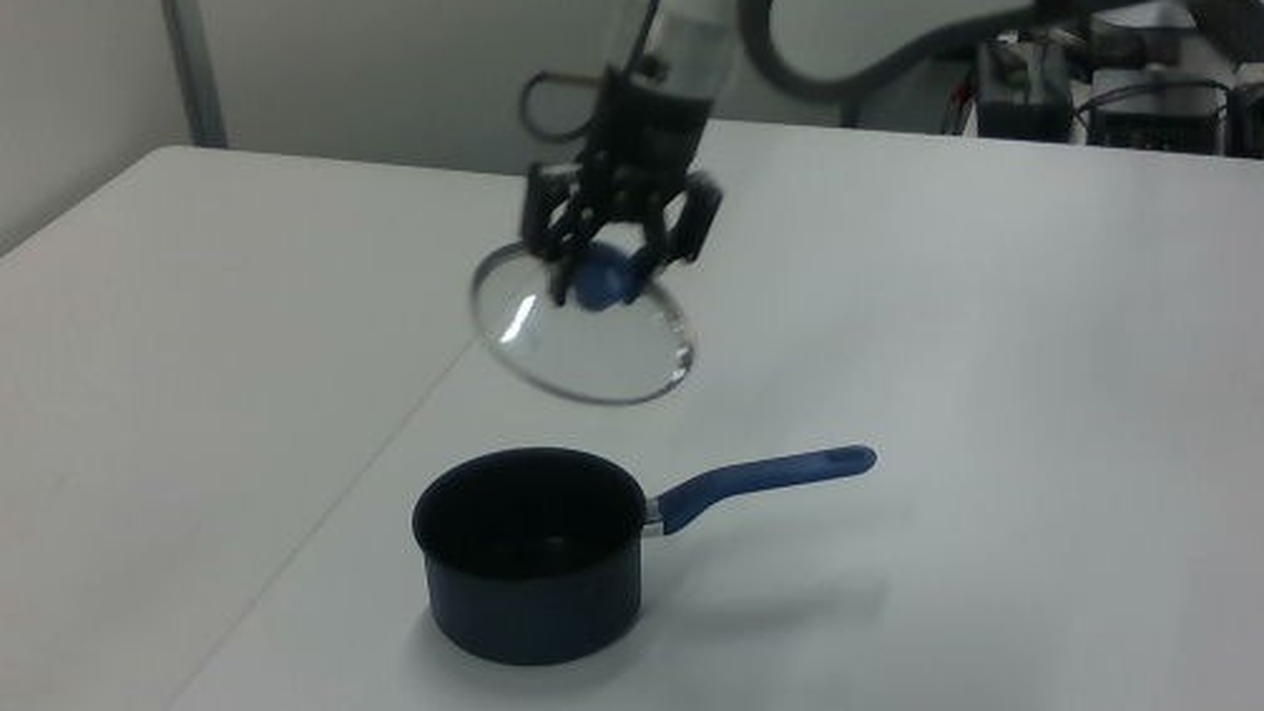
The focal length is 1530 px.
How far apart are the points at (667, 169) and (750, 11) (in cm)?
16.7
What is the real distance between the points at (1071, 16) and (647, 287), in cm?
36.9
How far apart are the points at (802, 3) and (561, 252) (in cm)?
27.9
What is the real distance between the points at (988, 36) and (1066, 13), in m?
0.040
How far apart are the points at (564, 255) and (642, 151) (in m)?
0.096
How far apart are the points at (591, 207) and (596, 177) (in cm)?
2.4
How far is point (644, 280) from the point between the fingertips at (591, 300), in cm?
4.0
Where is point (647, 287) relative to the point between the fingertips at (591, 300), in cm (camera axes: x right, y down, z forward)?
3.9, -0.9, 0.1
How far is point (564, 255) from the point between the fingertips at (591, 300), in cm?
6.0
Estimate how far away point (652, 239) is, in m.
1.049
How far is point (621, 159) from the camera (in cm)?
98.2
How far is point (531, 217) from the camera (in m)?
1.031
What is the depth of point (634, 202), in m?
1.029
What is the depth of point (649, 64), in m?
0.933
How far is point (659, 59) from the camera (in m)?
0.931
